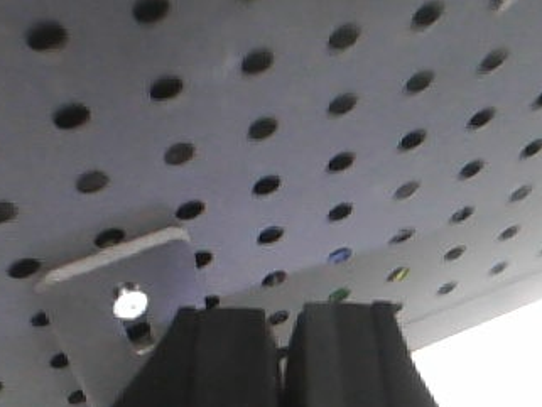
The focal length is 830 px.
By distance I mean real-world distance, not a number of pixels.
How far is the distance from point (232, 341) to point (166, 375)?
0.01 metres

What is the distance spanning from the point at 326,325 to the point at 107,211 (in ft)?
0.21

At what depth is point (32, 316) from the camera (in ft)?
0.56

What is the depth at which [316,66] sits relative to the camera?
152mm

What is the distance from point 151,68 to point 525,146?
0.10 meters

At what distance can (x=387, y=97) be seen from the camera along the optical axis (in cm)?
16.4

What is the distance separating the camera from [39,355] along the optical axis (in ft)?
0.58

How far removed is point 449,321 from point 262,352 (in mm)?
148

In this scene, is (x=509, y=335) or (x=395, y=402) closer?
(x=395, y=402)

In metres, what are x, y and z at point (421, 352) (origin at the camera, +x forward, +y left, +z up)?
(0.249, -0.044, -0.044)

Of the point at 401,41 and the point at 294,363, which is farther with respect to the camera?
the point at 401,41

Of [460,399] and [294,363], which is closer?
[294,363]

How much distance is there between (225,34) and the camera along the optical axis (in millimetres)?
139

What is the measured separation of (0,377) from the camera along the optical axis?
0.18 metres

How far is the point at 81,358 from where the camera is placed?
179 millimetres

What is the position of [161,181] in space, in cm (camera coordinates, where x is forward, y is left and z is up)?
(15.7, 2.1, 0.4)

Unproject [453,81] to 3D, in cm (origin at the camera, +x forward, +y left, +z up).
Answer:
(16.8, -3.7, 2.5)

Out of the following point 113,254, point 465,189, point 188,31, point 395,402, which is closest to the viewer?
point 395,402

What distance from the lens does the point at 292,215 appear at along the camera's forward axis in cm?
17.8

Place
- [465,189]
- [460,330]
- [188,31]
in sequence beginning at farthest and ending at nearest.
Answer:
[460,330]
[465,189]
[188,31]

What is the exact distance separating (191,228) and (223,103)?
3.1cm

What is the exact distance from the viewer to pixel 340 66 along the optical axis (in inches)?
6.06

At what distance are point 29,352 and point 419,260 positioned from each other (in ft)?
0.31
